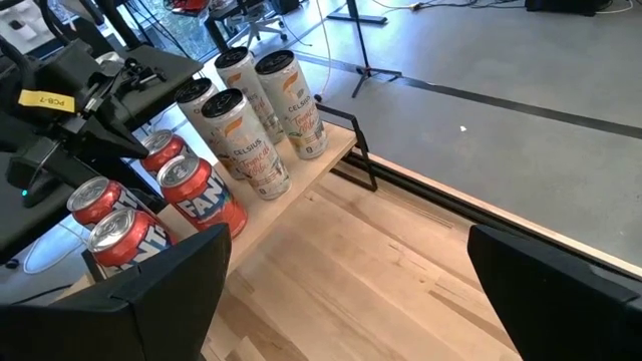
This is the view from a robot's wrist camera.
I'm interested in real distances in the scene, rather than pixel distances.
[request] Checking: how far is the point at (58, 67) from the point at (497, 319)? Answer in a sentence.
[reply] A string stretched from the point at (58, 67) to the point at (497, 319) would measure 0.575 meters.
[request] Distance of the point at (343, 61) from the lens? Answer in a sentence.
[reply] Along the camera's viewing axis, the point at (343, 61) is 2.774 meters out.
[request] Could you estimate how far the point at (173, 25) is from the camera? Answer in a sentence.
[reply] From the look of it, the point at (173, 25) is 2.815 meters from the camera.
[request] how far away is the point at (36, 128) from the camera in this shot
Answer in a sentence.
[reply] The point at (36, 128) has a depth from the camera of 0.336 meters.
